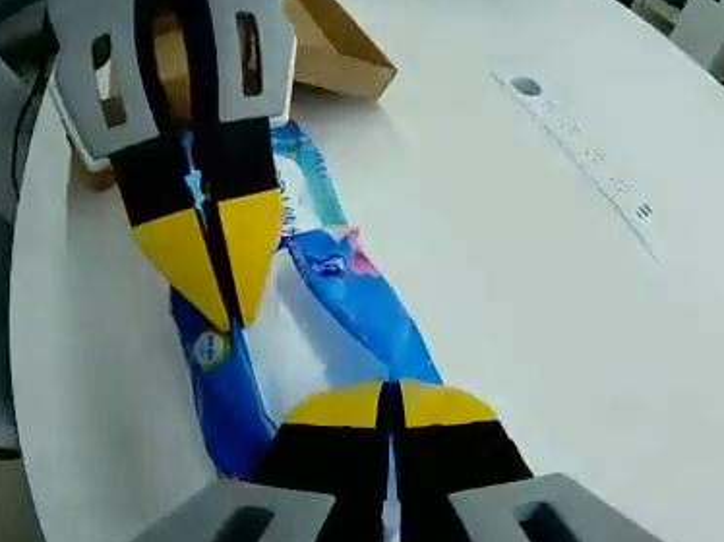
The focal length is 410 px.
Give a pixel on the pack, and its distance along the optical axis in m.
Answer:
(302, 326), 0.148 m

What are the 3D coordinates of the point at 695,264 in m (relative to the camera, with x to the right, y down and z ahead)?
(0.342, 0.010, 0.319)

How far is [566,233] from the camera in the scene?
32.9cm

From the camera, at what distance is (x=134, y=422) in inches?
9.19

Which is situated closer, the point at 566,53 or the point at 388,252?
the point at 388,252

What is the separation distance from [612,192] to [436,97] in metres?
0.217

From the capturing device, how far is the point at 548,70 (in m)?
0.463

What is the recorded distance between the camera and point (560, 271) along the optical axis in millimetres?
310

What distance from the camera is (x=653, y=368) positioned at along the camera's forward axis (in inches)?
10.55

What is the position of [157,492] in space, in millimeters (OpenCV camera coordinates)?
(-132, 149, 213)

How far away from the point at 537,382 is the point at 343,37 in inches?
15.62

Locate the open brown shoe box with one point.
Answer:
(335, 51)

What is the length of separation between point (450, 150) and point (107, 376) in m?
0.353

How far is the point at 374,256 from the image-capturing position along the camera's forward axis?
308 millimetres

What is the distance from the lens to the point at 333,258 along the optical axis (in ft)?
0.515

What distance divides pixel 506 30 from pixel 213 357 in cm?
60.9

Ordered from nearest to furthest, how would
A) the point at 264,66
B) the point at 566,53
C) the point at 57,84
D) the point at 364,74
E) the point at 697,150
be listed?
the point at 57,84 → the point at 264,66 → the point at 364,74 → the point at 697,150 → the point at 566,53

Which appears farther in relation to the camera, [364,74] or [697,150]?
[697,150]

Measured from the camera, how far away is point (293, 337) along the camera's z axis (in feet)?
0.477

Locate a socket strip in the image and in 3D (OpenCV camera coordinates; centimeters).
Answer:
(579, 148), at (23.9, -12.8, 38.6)
